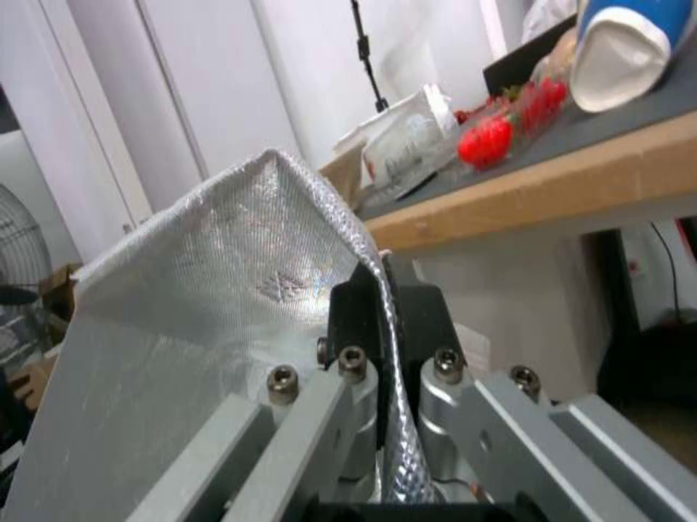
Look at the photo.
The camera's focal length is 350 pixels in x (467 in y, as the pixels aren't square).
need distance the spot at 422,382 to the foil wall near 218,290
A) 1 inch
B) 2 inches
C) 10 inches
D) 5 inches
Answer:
D) 5 inches
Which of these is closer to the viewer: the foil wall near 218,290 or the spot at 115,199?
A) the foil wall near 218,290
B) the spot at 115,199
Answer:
A) the foil wall near 218,290
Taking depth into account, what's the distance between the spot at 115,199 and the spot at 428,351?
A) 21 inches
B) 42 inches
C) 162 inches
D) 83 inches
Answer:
B) 42 inches
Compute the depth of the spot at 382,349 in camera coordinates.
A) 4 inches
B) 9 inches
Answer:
A) 4 inches
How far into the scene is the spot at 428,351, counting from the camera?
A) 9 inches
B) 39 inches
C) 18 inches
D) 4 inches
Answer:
D) 4 inches
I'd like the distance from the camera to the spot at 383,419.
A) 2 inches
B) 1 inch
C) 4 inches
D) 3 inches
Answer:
C) 4 inches
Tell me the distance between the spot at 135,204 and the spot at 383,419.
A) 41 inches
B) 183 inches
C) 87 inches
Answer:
A) 41 inches
